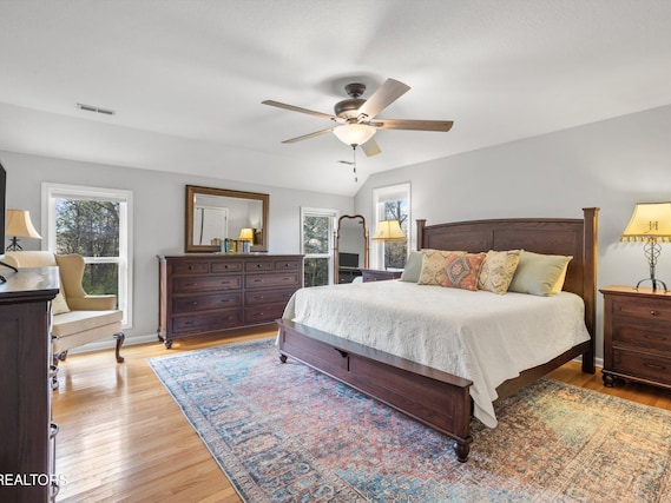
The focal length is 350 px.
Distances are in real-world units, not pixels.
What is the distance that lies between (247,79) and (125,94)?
3.70 ft

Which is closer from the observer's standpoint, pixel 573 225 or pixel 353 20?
pixel 353 20

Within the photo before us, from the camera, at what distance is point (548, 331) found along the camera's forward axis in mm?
2746

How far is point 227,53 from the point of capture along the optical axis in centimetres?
242

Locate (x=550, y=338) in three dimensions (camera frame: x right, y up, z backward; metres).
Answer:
(1.69, -0.69, -2.74)

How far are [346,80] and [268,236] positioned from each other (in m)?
3.04

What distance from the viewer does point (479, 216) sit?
4.43m

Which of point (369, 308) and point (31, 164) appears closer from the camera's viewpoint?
point (369, 308)

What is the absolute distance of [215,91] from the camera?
3.00m

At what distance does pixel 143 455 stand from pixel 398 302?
6.24 ft

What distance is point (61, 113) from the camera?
3374 millimetres

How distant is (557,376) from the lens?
3280mm

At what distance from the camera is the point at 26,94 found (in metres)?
2.99

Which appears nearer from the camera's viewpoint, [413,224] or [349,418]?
[349,418]

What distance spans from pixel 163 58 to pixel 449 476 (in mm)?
3194

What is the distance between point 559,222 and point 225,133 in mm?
3769

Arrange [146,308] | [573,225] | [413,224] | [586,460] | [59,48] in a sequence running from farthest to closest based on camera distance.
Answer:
[413,224], [146,308], [573,225], [59,48], [586,460]

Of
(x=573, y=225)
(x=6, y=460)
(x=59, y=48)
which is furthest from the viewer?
(x=573, y=225)

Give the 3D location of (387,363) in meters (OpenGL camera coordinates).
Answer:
(0.35, -0.75, -2.33)

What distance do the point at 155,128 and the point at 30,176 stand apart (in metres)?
1.34

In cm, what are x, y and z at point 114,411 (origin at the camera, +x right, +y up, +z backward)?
(-160, -116, -254)

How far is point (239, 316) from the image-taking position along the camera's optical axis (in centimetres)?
459

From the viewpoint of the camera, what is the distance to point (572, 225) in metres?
3.52
